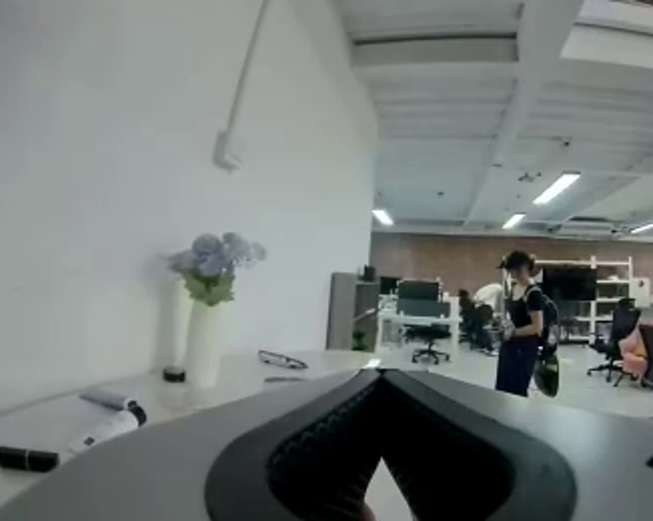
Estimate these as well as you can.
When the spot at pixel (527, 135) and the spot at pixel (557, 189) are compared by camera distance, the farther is the spot at pixel (557, 189).
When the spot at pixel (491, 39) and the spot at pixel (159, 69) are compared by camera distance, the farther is the spot at pixel (491, 39).
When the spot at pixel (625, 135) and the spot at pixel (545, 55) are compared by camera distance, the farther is the spot at pixel (625, 135).
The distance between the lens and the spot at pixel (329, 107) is 1.5 meters.
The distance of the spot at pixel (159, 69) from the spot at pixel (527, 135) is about 3.2 meters.
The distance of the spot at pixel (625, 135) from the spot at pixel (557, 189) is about 1.2 meters.
